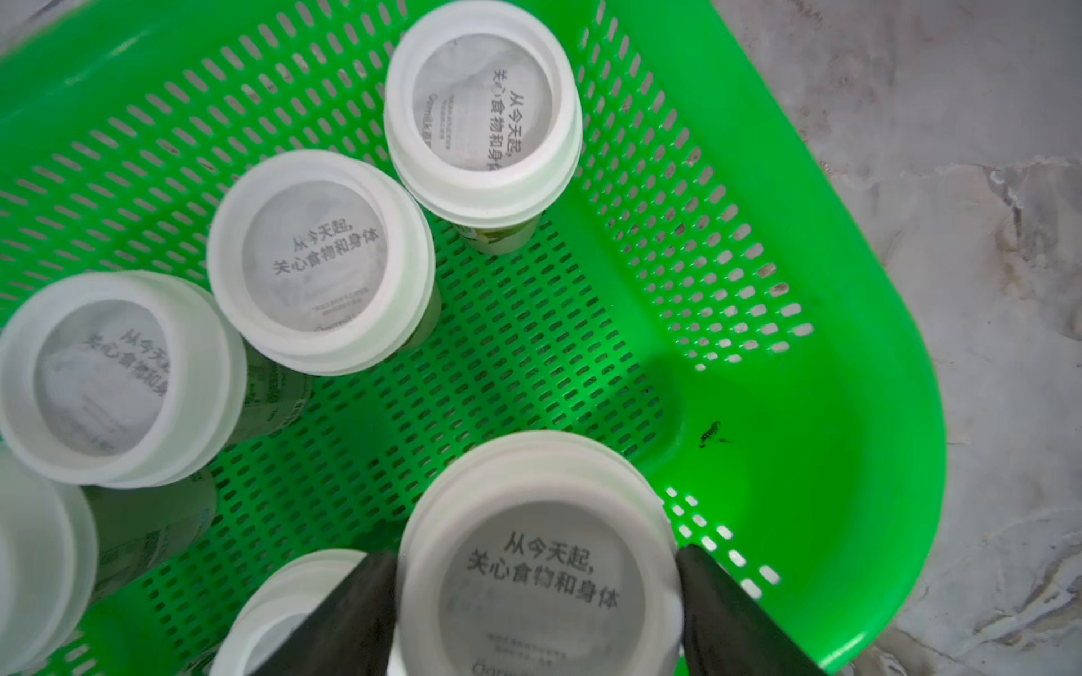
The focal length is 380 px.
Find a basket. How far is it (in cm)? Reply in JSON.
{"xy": [696, 327], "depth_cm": 15.6}
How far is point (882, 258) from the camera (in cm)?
20.3
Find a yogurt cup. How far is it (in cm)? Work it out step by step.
Pixel: (482, 109)
Opposite edges: (393, 55), (570, 178)
Span in the image = sqrt((570 - 393)^2 + (178 - 55)^2) = 216 px
True span: about 6.6 cm
Distance = focal length * true span / span in the image = 380 * 6.6 / 216 = 11.6 cm
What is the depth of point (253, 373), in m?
0.15
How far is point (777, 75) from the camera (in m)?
0.21
